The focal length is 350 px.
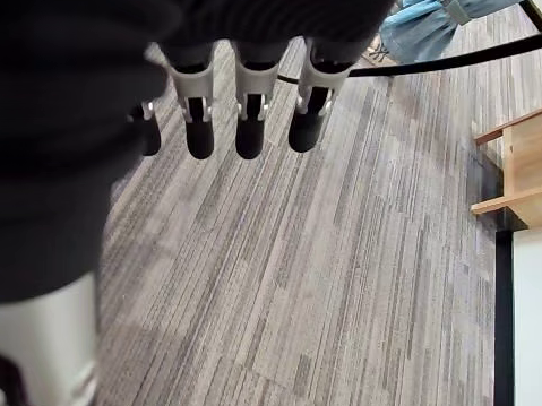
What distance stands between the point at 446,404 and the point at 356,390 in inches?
12.16

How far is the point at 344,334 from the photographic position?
2.501ft

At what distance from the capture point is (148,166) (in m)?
0.64

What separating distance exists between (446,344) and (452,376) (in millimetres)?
77

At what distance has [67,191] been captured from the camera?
0.06 meters

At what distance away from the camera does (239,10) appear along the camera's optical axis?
0.240ft

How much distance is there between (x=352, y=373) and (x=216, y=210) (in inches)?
17.47

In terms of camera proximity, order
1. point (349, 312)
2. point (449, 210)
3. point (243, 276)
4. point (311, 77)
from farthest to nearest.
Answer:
point (449, 210), point (349, 312), point (243, 276), point (311, 77)

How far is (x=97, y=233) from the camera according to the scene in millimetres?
79

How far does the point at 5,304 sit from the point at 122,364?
495mm

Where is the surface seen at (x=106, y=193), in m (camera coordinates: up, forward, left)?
(0.002, 0.074, 0.035)

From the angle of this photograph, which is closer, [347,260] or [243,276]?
[243,276]

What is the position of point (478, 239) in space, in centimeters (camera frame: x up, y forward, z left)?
(-12.3, 122.1, -67.6)

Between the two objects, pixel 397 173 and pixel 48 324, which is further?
pixel 397 173

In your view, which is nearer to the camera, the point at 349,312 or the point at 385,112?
the point at 349,312

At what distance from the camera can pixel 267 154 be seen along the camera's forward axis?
815 mm

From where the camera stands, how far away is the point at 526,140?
1265 mm

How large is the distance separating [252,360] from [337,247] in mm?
344

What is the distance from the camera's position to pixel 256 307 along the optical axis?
0.66 m

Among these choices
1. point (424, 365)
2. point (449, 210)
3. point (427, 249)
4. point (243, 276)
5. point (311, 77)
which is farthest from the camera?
point (449, 210)

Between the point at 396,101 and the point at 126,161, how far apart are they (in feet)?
4.10

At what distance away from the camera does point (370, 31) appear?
0.291 ft

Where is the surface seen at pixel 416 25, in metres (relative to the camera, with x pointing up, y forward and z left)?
(0.505, 1.090, -0.413)
